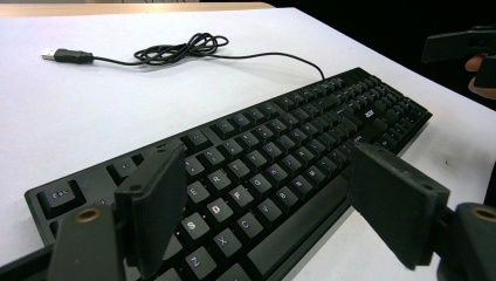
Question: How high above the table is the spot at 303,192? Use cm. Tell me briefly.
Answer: Relative to the table, the height of the spot at 303,192 is 1.6 cm.

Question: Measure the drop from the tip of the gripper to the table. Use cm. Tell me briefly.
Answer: The tool tip's height over the table is 8.4 cm.

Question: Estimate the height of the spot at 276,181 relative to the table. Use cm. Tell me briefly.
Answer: Measured up from the table, the spot at 276,181 is at 1.5 cm.

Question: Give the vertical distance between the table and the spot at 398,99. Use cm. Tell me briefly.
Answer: The spot at 398,99 is 1.7 cm above the table.

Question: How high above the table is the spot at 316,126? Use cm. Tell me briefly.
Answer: Relative to the table, the height of the spot at 316,126 is 1.7 cm.

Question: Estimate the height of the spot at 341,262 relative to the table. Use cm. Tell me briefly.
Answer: Relative to the table, the height of the spot at 341,262 is 0.0 cm.

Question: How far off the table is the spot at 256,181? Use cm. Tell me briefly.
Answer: The spot at 256,181 is 1.6 cm above the table.

